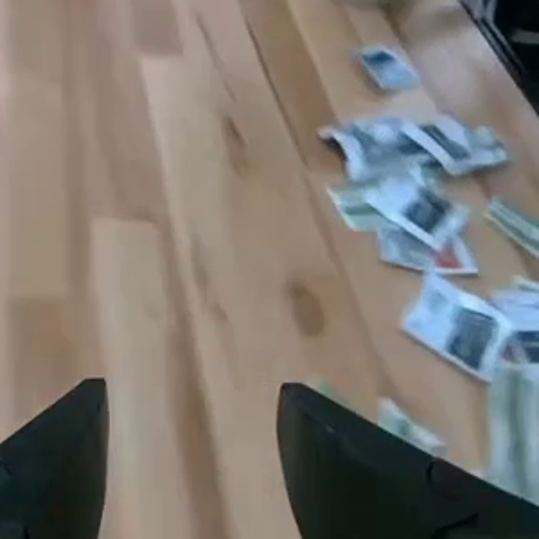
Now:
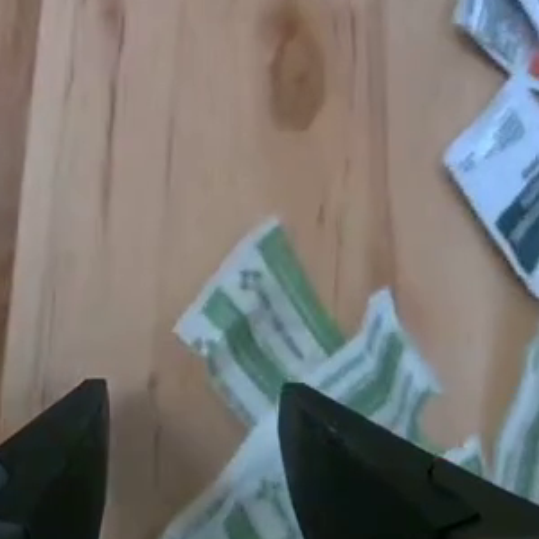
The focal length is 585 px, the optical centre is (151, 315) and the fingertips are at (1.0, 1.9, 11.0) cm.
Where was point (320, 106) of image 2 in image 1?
[325, 323]
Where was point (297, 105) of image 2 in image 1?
[313, 327]
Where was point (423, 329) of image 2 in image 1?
[419, 413]
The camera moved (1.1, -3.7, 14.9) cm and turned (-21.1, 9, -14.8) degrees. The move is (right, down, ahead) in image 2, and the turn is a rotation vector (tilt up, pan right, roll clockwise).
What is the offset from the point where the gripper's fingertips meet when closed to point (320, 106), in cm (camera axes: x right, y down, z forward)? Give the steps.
In image 1: (325, 323)
Lens distortion: small
Corrected for the turn = (325, 323) rotated by (21.1, -9, 14.8) degrees = (255, 139)
Shift in x = 255 − 320 = -65 px
Pixels from centre = 255 − 151 = 104 px
Depth = (focal length × move right − pixels from centre × move ahead) / shift = (585 × 1.1 − 104 × 14.9) / (-65) = (643.5 − 1549.6) / (-65) = -906.1 / (-65) = 13.9 cm
Right of the camera = (x − centre x) × depth / focal length = (320 − 151) × 13.9 / 585 = 4.0 cm
Down from the camera = (y − centre y) × depth / focal length = (106 − 315) × 13.9 / 585 = -5.0 cm
Offset = (right, down, depth) − fingertips = (4.0, -5.0, 13.9) − (1.0, 1.9, 11.0) = (3.0, -6.9, 2.9) cm
Between the fingers? no
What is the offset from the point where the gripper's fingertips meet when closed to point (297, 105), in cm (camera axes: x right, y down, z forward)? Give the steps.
In image 1: (313, 327)
Lens distortion: small
Corrected for the turn = (313, 327) rotated by (21.1, -9, 14.8) degrees = (243, 139)
Shift in x = 243 − 297 = -54 px
Pixels from centre = 243 − 151 = 92 px
Depth = (focal length × move right − pixels from centre × move ahead) / shift = (585 × 1.1 − 92 × 14.9) / (-54) = (643.5 − 1370.8) / (-54) = -727.3 / (-54) = 13.5 cm
Right of the camera = (x − centre x) × depth / focal length = (297 − 151) × 13.5 / 585 = 3.4 cm
Down from the camera = (y − centre y) × depth / focal length = (105 − 315) × 13.5 / 585 = -4.8 cm
Offset = (right, down, depth) − fingertips = (3.4, -4.8, 13.5) − (1.0, 1.9, 11.0) = (2.4, -6.7, 2.5) cm
Between the fingers? no
